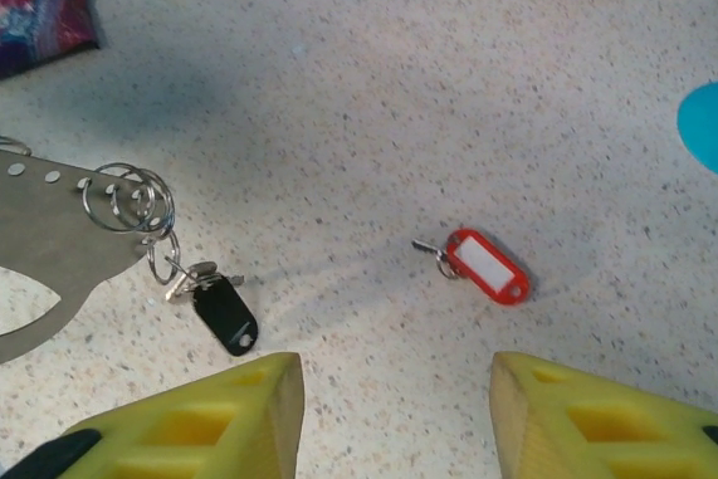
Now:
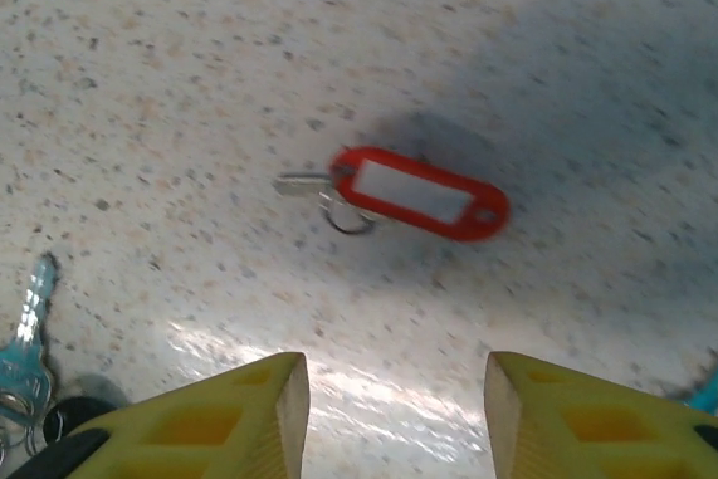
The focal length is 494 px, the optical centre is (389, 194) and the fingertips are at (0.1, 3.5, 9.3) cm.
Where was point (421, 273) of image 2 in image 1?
[470, 313]
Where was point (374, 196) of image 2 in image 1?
[463, 261]
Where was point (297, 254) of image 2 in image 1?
[408, 280]
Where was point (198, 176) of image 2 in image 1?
[374, 225]
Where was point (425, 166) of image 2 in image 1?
[496, 250]
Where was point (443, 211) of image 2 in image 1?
[495, 282]
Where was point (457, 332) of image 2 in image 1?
[479, 353]
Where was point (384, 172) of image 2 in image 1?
[475, 247]
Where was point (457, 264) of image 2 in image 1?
[491, 315]
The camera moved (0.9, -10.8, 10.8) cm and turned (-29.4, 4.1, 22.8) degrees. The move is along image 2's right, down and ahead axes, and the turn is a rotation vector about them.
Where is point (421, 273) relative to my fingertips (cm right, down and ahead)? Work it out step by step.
In image 1: (470, 313)
Lens distortion: small
With the camera's turn undone = (470, 313) rotated by (29.4, -4.1, -22.8) degrees = (425, 26)
Parallax in y = 26 - 273 = -247 px
Pixels from centre = 26 - 194 = -168 px
Depth = (focal length * move down - pixels from centre * move ahead) / parallax = (494 * (-10.8) - (-168) * 10.8) / (-247) = (-5335.2 - (-1814.4)) / (-247) = -3520.8 / (-247) = 14.3 cm
Right of the camera = (x - centre x) * depth / focal length = (421 - 389) * 14.3 / 494 = 0.9 cm
Down from the camera = (y - centre y) * depth / focal length = (273 - 194) * 14.3 / 494 = 2.3 cm
From the fingertips = (right, down, depth) - fingertips = (0.9, 2.3, 14.3) - (0.1, 3.5, 9.3) = (0.8, -1.2, 5.0) cm
Between the fingers? no
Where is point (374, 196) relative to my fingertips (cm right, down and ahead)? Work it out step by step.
In image 1: (463, 261)
Lens distortion: small
With the camera's turn undone = (463, 261) rotated by (29.4, -4.1, -22.8) degrees = (400, -25)
Parallax in y = -25 - 196 = -221 px
Pixels from centre = -25 - 194 = -219 px
Depth = (focal length * move down - pixels from centre * move ahead) / parallax = (494 * (-10.8) - (-219) * 10.8) / (-221) = (-5335.2 - (-2365.2)) / (-221) = -2970 / (-221) = 13.4 cm
Right of the camera = (x - centre x) * depth / focal length = (374 - 389) * 13.4 / 494 = -0.4 cm
Down from the camera = (y - centre y) * depth / focal length = (196 - 194) * 13.4 / 494 = 0.1 cm
From the fingertips = (right, down, depth) - fingertips = (-0.4, 0.1, 13.4) - (0.1, 3.5, 9.3) = (-0.5, -3.4, 4.1) cm
Between the fingers? no
